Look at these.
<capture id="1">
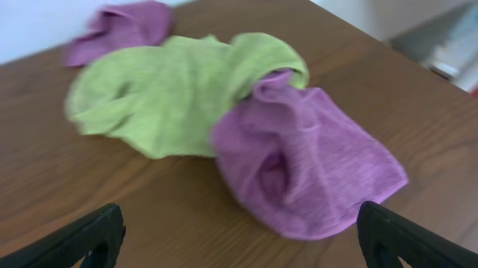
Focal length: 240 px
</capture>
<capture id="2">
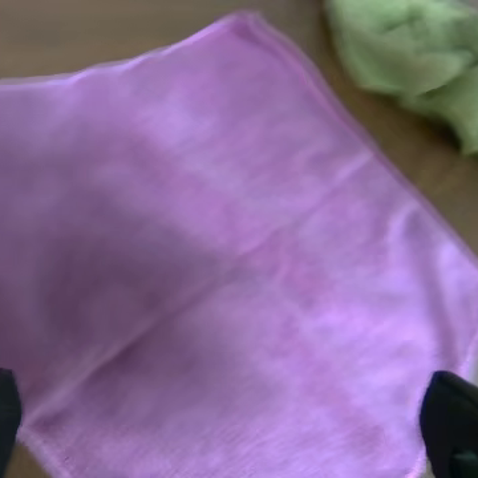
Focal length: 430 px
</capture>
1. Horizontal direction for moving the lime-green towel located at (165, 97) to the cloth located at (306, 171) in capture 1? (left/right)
Right
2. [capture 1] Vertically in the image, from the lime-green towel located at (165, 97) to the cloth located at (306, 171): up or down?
Down
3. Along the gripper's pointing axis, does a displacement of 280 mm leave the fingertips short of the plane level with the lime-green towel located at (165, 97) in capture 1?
No
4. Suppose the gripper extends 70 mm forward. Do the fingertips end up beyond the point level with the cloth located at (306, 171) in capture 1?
No
